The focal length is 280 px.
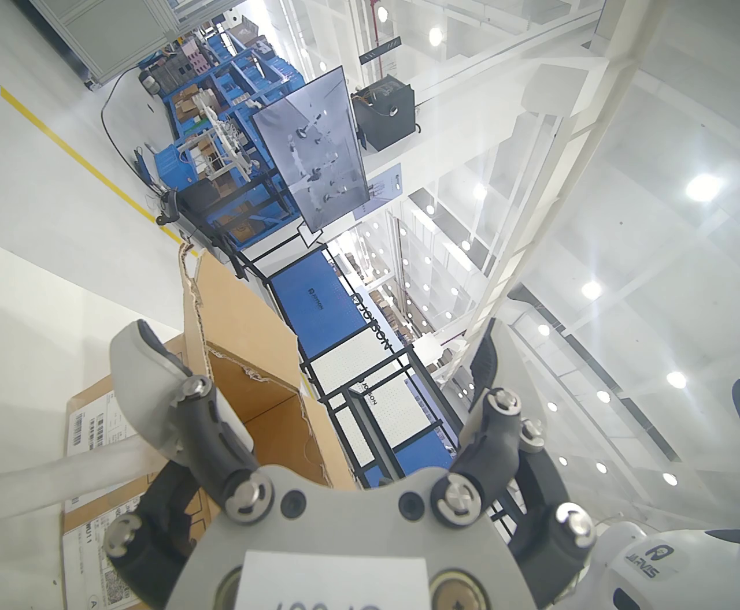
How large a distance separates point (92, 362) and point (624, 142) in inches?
223.57

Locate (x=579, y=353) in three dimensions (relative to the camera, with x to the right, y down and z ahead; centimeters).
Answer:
(474.2, 89.8, 559.0)

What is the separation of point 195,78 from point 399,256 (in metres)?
5.338

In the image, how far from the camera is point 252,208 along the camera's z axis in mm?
2853

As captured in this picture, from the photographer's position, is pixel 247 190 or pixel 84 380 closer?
pixel 84 380

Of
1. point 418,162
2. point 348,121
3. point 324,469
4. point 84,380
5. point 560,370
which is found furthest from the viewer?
point 560,370

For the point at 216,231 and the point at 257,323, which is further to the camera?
the point at 216,231

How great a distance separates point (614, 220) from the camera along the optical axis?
4045 millimetres

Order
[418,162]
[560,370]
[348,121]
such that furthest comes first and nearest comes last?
[560,370]
[418,162]
[348,121]

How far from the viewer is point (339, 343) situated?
3.743 m

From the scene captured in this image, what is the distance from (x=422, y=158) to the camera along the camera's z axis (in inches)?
154.68

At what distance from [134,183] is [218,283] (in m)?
2.480

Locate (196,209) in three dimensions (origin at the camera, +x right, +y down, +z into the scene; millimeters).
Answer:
(-1427, -921, 2466)

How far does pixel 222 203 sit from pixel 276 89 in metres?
2.647

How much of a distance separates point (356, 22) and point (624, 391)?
830.5 centimetres

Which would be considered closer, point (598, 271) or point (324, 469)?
point (324, 469)

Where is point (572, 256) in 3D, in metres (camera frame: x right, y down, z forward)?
(3.984, -0.990, 4.868)

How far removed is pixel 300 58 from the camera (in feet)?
17.863

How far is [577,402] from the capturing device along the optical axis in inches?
232.79

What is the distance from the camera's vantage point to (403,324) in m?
7.005

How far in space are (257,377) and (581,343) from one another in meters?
7.076

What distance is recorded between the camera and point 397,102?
337.2 cm

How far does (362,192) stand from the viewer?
3.225 metres
